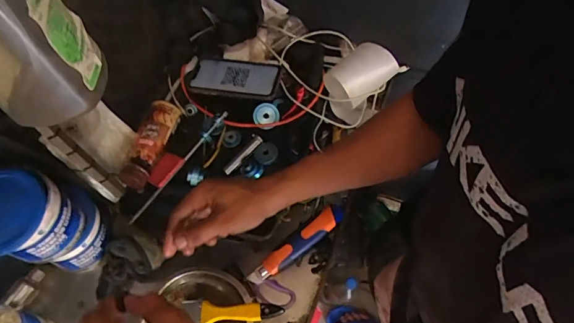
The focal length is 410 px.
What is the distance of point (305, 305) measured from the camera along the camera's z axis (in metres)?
0.590

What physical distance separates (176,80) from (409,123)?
43.0 centimetres

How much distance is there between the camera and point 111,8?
0.577m

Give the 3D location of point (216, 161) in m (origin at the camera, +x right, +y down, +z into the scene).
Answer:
(-0.114, 0.000, 0.663)

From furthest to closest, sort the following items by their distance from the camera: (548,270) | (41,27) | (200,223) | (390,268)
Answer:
(390,268) → (200,223) → (548,270) → (41,27)

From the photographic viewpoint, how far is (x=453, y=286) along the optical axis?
0.363 m

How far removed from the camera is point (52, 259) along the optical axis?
1.804ft

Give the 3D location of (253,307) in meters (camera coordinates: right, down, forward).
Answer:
(-0.044, 0.195, 0.553)

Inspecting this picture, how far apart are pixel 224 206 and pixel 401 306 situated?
30.9cm

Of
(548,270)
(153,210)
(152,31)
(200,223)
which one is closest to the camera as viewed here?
(548,270)

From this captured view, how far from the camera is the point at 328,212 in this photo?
62.2 centimetres

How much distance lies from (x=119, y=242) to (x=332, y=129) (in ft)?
1.252

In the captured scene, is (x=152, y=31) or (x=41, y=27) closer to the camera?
(x=41, y=27)

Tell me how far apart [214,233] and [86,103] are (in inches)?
10.12

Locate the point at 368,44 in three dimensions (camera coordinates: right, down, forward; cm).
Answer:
(13.5, -19.4, 68.9)

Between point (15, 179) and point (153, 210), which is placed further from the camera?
point (153, 210)

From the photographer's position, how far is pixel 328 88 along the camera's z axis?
0.687m

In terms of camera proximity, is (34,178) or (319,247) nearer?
(34,178)

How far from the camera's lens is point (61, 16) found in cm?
22.1

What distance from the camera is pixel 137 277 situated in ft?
2.047

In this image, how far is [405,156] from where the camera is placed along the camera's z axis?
500 mm

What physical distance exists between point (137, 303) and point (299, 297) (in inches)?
11.55

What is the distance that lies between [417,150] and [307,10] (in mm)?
353
